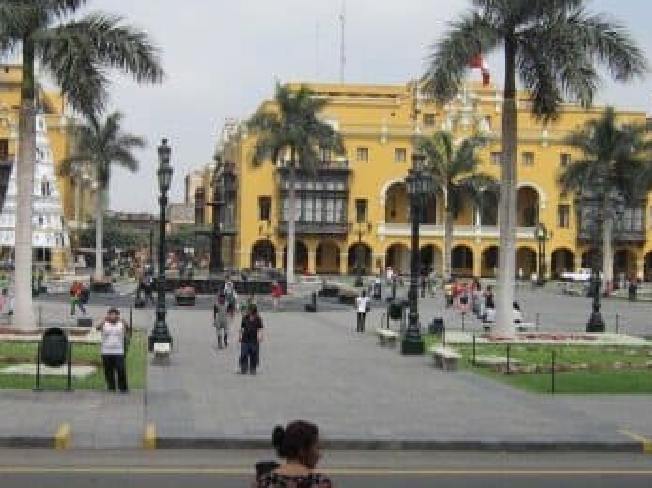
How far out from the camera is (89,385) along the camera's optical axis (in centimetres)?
2115

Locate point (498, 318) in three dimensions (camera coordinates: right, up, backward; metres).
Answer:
(4.61, -1.99, -33.31)

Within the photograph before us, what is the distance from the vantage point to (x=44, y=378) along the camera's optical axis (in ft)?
71.6

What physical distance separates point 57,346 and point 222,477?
8.39m

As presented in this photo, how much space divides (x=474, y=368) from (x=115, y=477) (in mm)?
14618

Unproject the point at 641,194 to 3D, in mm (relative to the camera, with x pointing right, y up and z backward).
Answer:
(19945, 3155, -79471)

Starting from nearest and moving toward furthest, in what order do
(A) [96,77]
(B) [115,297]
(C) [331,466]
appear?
(C) [331,466] → (A) [96,77] → (B) [115,297]

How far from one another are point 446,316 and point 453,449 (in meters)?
34.6

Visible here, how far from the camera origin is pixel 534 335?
117 ft

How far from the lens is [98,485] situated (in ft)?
40.2

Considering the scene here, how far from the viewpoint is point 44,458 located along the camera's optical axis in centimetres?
1401

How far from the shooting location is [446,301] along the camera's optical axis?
59985 millimetres

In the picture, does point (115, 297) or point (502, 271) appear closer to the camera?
point (502, 271)

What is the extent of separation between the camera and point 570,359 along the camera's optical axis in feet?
95.0

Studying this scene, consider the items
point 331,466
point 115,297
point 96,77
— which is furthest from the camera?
point 115,297

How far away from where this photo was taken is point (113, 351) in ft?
65.3

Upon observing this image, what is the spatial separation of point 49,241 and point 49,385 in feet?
163

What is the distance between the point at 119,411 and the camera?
17920mm

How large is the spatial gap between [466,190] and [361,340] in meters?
45.4

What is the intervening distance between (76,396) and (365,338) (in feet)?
58.9

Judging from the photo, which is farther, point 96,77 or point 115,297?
point 115,297

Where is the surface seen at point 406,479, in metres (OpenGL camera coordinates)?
(0.86, -2.53, -13.24)

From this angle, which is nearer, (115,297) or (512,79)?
(512,79)
